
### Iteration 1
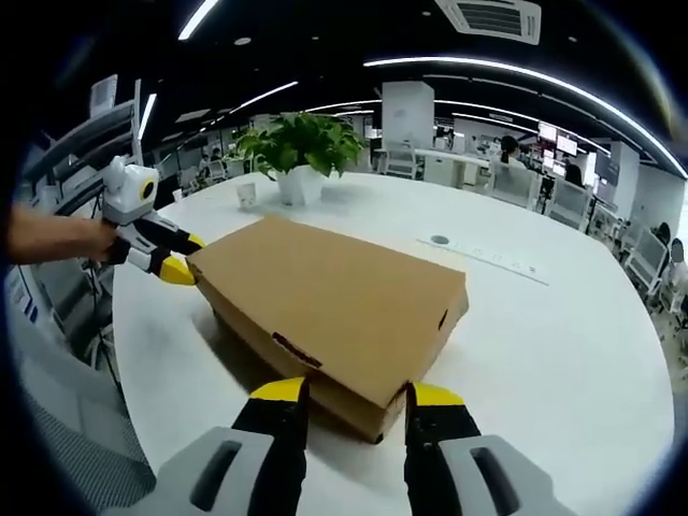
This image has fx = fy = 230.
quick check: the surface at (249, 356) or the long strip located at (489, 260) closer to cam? The surface at (249, 356).
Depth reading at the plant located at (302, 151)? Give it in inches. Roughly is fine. About 22 inches.
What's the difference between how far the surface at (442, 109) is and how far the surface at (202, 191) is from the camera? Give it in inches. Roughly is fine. About 137 inches.
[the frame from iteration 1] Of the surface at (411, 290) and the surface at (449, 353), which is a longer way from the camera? The surface at (449, 353).
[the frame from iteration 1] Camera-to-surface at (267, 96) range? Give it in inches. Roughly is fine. About 164 inches.

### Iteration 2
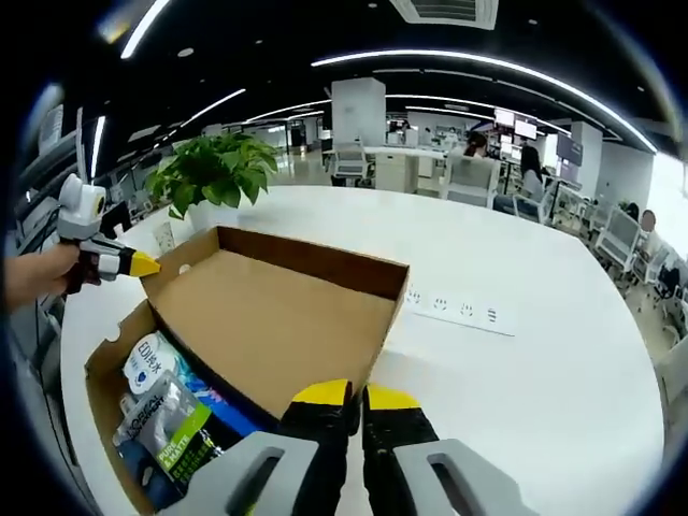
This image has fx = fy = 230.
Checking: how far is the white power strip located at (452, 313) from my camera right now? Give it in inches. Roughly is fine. About 12 inches.
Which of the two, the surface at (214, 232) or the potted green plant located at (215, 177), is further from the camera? The potted green plant located at (215, 177).
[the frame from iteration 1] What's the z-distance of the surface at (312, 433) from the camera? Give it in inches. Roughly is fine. About 6 inches.

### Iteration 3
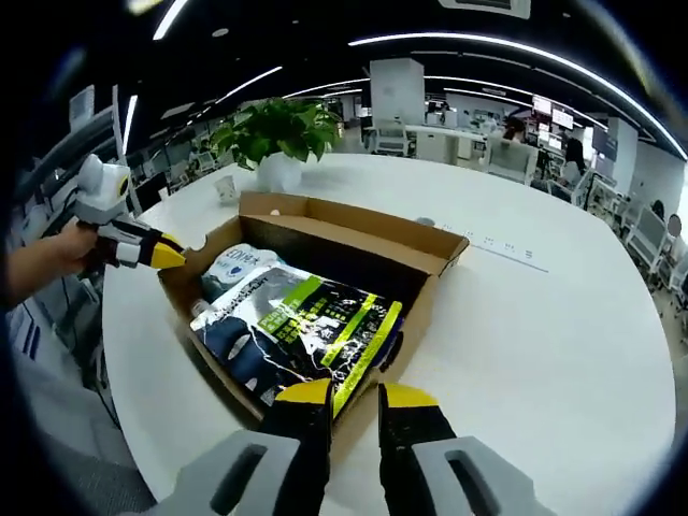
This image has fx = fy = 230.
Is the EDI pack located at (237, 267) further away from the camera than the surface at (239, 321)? Yes.
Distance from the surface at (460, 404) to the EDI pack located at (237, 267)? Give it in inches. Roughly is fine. About 11 inches.

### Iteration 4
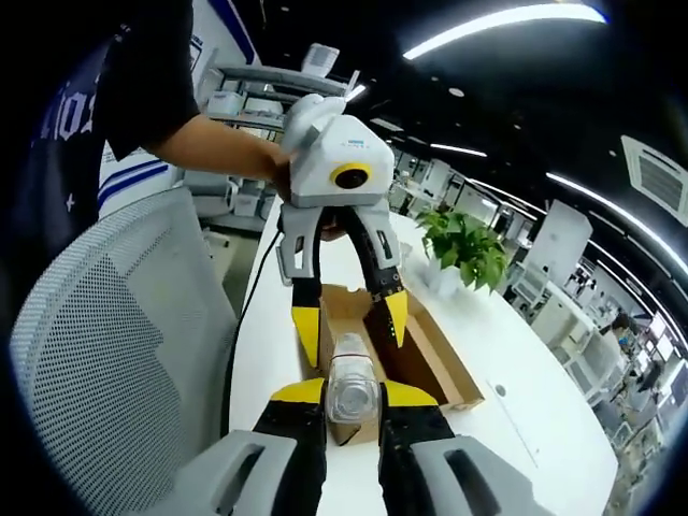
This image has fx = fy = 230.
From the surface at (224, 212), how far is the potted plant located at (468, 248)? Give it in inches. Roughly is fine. About 70 inches.
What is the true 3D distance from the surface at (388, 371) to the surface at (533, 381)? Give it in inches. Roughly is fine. About 22 inches.
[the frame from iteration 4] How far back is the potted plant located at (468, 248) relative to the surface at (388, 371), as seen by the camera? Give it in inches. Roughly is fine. About 10 inches.
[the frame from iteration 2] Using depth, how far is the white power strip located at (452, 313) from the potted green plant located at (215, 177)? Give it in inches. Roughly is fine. About 22 inches.
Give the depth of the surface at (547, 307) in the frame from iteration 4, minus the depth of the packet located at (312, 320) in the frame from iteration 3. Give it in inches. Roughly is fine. 80 inches.
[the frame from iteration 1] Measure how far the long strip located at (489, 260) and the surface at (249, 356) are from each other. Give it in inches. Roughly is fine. About 17 inches.
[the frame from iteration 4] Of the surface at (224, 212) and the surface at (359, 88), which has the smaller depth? The surface at (224, 212).
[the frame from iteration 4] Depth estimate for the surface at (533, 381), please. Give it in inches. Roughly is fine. About 20 inches.
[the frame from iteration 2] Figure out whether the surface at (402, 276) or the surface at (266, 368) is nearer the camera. The surface at (266, 368).
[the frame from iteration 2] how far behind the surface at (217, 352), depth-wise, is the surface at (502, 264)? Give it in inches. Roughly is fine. About 10 inches.
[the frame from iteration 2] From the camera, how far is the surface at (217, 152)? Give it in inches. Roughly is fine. About 16 inches.
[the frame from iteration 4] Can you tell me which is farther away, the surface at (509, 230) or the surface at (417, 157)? The surface at (417, 157).
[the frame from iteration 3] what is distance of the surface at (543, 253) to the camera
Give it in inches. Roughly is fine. About 13 inches.
